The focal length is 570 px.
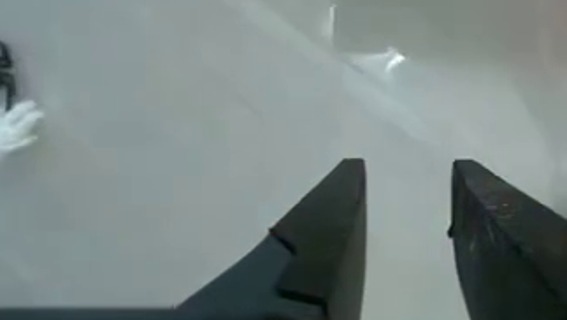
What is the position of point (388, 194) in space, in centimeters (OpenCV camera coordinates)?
(4.2, 1.3, 22.3)

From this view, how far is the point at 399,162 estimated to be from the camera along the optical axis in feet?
0.71

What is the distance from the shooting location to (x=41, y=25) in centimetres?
24.1

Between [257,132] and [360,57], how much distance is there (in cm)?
5.2

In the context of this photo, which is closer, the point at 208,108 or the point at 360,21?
the point at 360,21

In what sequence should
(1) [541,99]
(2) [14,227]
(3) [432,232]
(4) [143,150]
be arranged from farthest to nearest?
(2) [14,227], (4) [143,150], (3) [432,232], (1) [541,99]

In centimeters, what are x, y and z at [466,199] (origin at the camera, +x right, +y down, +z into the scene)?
(3.0, 0.7, 9.2)

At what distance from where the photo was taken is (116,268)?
27.5 centimetres

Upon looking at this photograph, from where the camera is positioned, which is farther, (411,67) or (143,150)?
(143,150)

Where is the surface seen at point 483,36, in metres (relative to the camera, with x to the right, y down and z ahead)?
(0.071, -0.043, 0.191)

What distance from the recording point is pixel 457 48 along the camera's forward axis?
0.639 feet

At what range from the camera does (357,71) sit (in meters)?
0.21

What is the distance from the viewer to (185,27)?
0.22 meters

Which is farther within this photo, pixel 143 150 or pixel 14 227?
pixel 14 227

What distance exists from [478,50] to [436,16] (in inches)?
0.76

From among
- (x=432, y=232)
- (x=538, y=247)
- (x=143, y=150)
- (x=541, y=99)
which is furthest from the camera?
(x=143, y=150)

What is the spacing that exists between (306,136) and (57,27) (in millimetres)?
110

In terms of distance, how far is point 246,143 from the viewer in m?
0.23

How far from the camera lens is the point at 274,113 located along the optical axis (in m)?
0.23

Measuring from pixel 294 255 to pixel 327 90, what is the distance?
5.90 inches

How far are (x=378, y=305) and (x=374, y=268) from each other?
18 millimetres

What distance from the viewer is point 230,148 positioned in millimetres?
236
